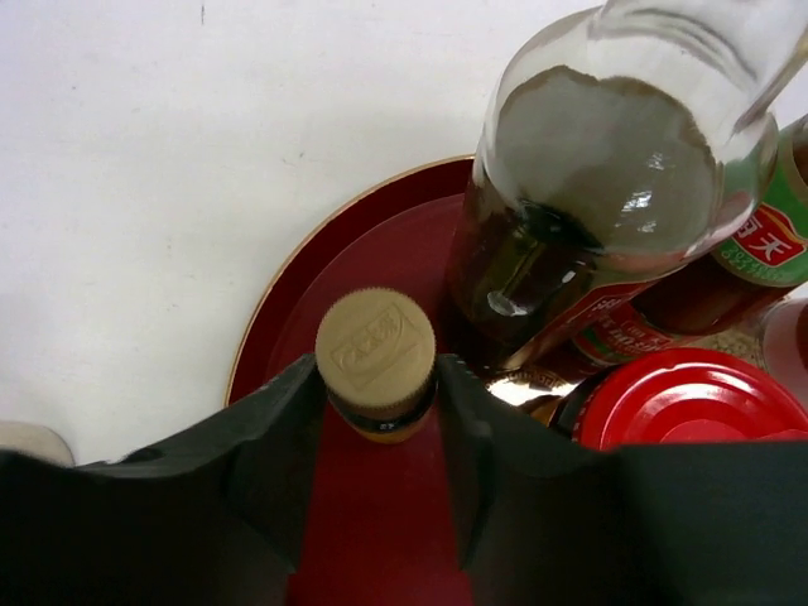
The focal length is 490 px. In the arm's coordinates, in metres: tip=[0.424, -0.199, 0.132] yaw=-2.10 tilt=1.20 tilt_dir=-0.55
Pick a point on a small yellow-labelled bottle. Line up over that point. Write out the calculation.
Small yellow-labelled bottle: pixel (375, 341)
Spot straight below the gripper: (379, 364)
Error right in the image ≈ -0.001 m
Error up in the image ≈ -0.002 m
Image right, in the arm's axes = (cos(yaw), sin(yaw)) = (cos(-2.10), sin(-2.10)) = (-0.505, -0.863)
Image up, in the arm's axes = (-sin(yaw), cos(yaw)) = (0.863, -0.505)
Move = error right × image right + error up × image up = -0.001 × (-0.505, -0.863) + (-0.002) × (0.863, -0.505) = (-0.001, 0.002) m
New position = tip + move = (0.424, -0.199) + (-0.001, 0.002) = (0.423, -0.197) m
Distance to move = √((-0.001)² + 0.002²) = 0.002 m
Lined up to begin with (within 0.02 m)? 0.002 < 0.02, so yes
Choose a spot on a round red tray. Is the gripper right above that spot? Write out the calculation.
Round red tray: pixel (293, 288)
Spot straight below the gripper: (379, 364)
Error right in the image ≈ -0.045 m
Error up in the image ≈ 0.064 m
Image right, in the arm's axes = (cos(yaw), sin(yaw)) = (cos(-2.10), sin(-2.10)) = (-0.505, -0.863)
Image up, in the arm's axes = (-sin(yaw), cos(yaw)) = (0.863, -0.505)
Move = error right × image right + error up × image up = -0.045 × (-0.505, -0.863) + 0.064 × (0.863, -0.505) = (0.078, 0.007) m
New position = tip + move = (0.424, -0.199) + (0.078, 0.007) = (0.502, -0.192) m
Distance to move = √(0.078² + 0.007²) = 0.078 m
Lined up (within 0.02 m)? 0.078 ≥ 0.02, so no
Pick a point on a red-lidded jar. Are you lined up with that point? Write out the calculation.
Red-lidded jar: pixel (688, 398)
Spot straight below the gripper: (379, 364)
Error right in the image ≈ 0.081 m
Error up in the image ≈ -0.013 m
Image right, in the arm's axes = (cos(yaw), sin(yaw)) = (cos(-2.10), sin(-2.10)) = (-0.505, -0.863)
Image up, in the arm's axes = (-sin(yaw), cos(yaw)) = (0.863, -0.505)
Move = error right × image right + error up × image up = 0.081 × (-0.505, -0.863) + (-0.013) × (0.863, -0.505) = (-0.052, -0.063) m
New position = tip + move = (0.424, -0.199) + (-0.052, -0.063) = (0.372, -0.262) m
Distance to move = √((-0.052)² + (-0.063)²) = 0.082 m
Lined up (within 0.02 m)? 0.082 ≥ 0.02, so no
